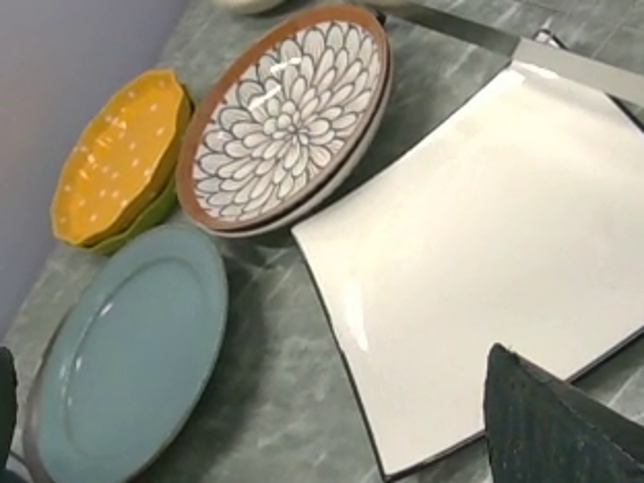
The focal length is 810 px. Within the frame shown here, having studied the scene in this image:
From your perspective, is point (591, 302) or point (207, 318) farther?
point (207, 318)

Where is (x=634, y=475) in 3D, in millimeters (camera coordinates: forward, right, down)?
(87, 33, 25)

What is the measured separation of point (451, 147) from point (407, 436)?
195mm

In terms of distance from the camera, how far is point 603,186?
17.72 inches

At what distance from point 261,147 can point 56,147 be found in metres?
0.346

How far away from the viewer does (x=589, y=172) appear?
461 mm

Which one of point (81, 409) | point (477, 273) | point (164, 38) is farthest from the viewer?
point (164, 38)

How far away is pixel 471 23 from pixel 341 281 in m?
0.178

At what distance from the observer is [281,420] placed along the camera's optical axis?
1.725ft

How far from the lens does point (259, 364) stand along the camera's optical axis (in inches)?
22.32

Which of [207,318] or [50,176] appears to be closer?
[207,318]

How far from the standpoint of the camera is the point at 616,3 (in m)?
0.535

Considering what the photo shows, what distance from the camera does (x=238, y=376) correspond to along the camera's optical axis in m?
0.573

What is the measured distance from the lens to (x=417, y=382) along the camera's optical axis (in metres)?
0.454

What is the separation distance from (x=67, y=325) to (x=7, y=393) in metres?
0.574

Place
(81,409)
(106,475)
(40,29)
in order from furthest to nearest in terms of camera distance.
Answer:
(40,29), (81,409), (106,475)

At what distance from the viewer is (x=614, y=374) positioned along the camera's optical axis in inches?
16.02

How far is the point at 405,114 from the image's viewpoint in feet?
1.989

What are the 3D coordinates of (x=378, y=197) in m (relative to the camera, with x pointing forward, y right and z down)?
(0.549, 0.037, -0.029)

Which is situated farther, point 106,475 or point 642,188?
point 106,475

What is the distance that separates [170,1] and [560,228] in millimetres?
690

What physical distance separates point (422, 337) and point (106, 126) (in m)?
0.501

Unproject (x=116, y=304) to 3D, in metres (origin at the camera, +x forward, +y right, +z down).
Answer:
(0.672, -0.173, 0.053)
